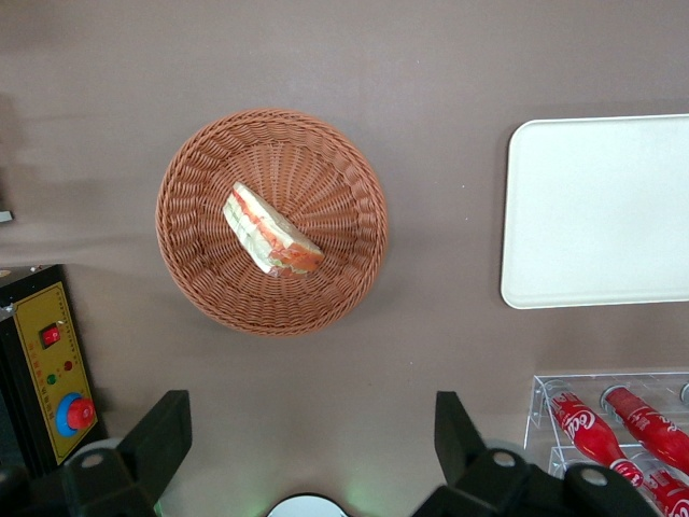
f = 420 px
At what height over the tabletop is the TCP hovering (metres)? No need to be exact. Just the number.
0.43
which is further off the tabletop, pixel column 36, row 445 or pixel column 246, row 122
pixel column 36, row 445
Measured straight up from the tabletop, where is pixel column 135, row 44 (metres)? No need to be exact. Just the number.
0.00
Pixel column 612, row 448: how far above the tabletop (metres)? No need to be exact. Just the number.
0.14
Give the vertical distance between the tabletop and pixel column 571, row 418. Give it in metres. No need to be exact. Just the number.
0.09
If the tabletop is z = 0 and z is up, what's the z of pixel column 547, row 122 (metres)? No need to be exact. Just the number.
0.00
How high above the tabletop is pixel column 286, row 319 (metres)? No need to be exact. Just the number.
0.05
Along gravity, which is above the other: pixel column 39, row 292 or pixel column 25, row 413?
pixel column 25, row 413
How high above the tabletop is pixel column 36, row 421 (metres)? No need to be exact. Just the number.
0.12
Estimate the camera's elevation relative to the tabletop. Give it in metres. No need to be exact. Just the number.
0.58
